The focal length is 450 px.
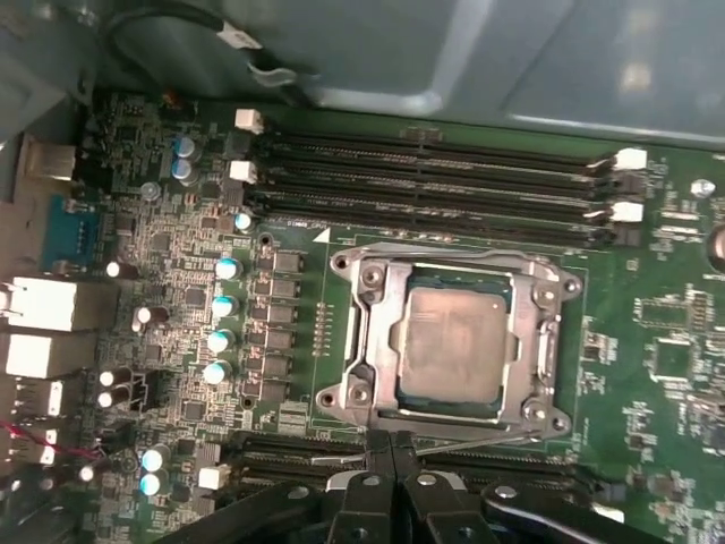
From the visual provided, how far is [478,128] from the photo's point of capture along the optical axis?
7.29 inches

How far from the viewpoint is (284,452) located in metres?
0.177

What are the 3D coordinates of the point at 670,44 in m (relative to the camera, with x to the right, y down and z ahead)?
(0.087, -0.065, 0.125)

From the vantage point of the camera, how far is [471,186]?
183 mm

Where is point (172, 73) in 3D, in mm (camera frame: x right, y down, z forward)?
(-70, -76, 167)

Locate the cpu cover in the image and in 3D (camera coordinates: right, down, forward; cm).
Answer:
(374, 329), at (0.6, 2.0, 17.6)

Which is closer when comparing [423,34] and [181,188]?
[423,34]

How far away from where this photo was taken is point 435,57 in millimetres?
148

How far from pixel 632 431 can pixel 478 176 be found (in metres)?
0.121

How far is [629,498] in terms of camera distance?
180 millimetres

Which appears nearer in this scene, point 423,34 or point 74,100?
point 423,34

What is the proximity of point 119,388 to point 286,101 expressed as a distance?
13.2cm

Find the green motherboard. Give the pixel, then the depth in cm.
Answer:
[670, 340], 18.3 cm

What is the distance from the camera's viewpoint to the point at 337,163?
0.184 m

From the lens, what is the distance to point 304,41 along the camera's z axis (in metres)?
0.148

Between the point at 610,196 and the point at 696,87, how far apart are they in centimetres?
4.4

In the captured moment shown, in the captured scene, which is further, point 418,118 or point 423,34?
point 418,118

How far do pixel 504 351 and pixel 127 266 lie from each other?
0.498 ft

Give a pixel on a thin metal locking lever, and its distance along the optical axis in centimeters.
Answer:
(458, 445), 17.9 centimeters

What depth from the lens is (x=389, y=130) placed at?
185 millimetres
